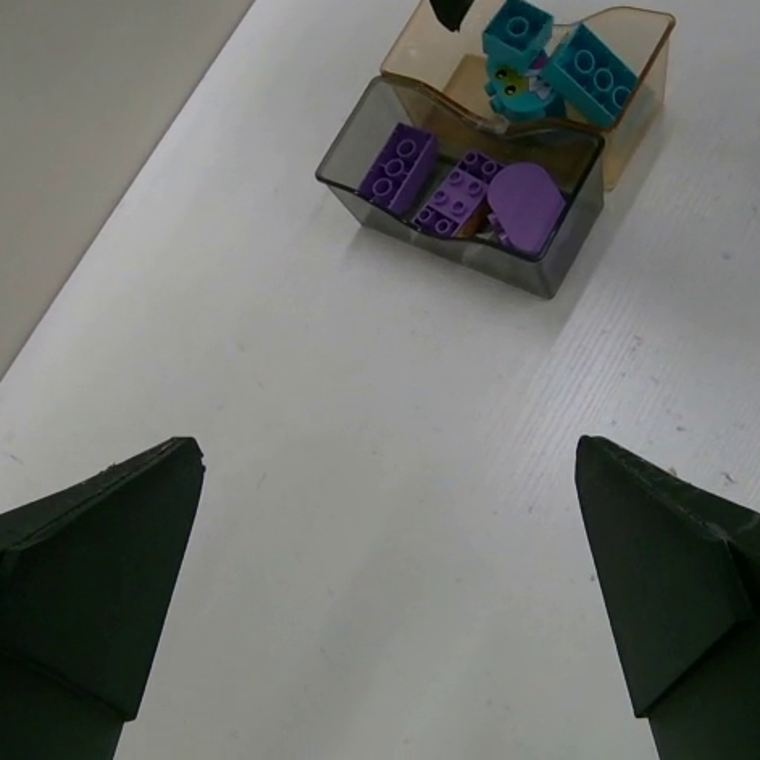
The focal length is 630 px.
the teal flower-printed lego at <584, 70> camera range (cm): 37.6
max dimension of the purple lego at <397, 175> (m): 0.059
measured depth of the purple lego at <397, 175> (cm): 41.7
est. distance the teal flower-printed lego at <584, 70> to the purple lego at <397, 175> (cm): 13.0
